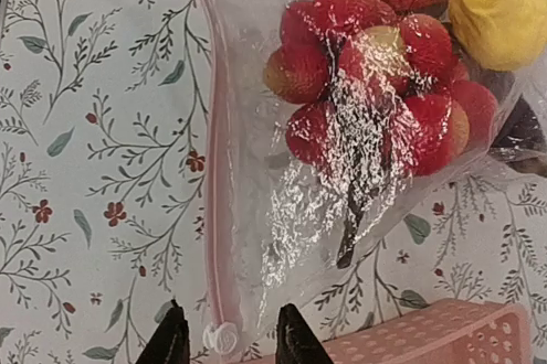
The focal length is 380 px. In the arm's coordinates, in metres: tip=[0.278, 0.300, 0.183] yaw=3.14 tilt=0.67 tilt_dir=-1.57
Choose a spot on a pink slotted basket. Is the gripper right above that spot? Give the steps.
Pink slotted basket: at (395, 355)
Where the gripper would land: (232, 253)
Offset right in the picture ≈ 0.095 m
Offset up in the picture ≈ -0.064 m
Picture right, in the arm's axes = (cos(yaw), sin(yaw)) = (cos(3.14), sin(3.14)) = (-1.000, 0.002)
Picture up, in the arm's axes = (-sin(yaw), cos(yaw)) = (-0.002, -1.000)
Move = offset right · picture right + offset up · picture up = 0.095 · (-1.000, 0.002) + (-0.064) · (-0.002, -1.000) = (-0.095, 0.064) m
Goal = tip + move = (0.278, 0.300) + (-0.095, 0.064) = (0.183, 0.364) m
Length of the move = √((-0.095)² + 0.064²) = 0.115 m
Lined up (within 0.02 m)? 0.115 ≥ 0.02, so no
